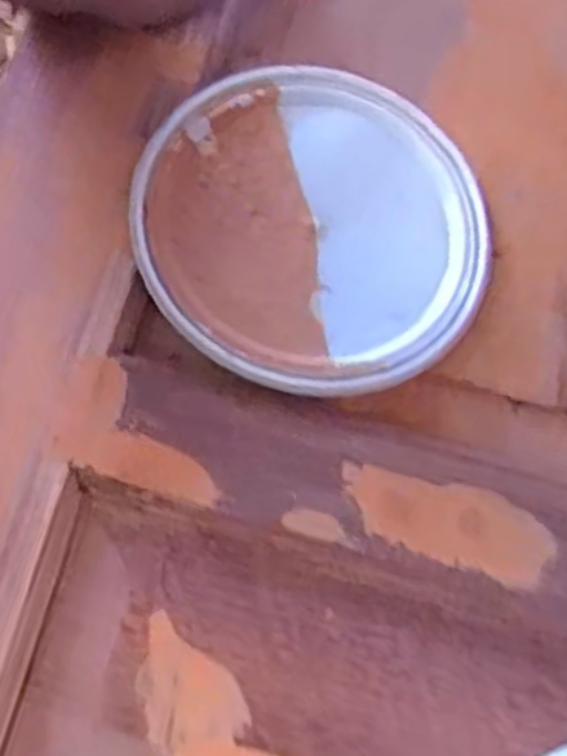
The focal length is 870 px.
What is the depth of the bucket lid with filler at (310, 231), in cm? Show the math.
Endpoints: (129, 231), (491, 231)
True span ≈ 18.0 cm
Span in the image = 491 - 129 = 362 px
Depth = focal length · true span / span in the image = 870 · 18.0 / 362 = 43.3 cm
